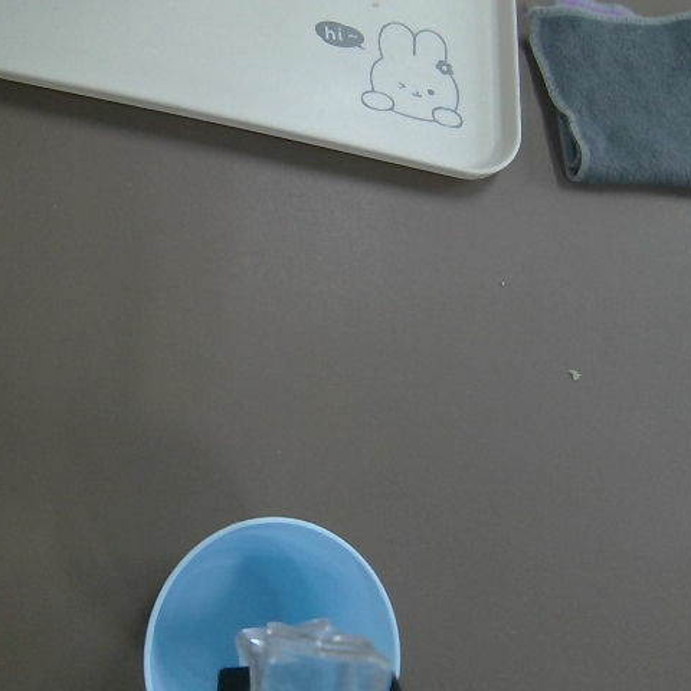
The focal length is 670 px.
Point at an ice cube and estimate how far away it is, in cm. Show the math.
Pixel: (310, 655)
Edges: (239, 655), (382, 655)
Size in pixels = 382 - 239 = 143 px
True size ≈ 3.3 cm
Depth = focal length · true size / size in pixels = 670 · 3.3 / 143 = 15.5 cm
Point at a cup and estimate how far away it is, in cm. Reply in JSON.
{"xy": [232, 590], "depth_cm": 26.2}
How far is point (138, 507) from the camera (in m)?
0.28
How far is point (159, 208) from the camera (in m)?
0.32
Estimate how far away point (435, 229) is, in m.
0.35
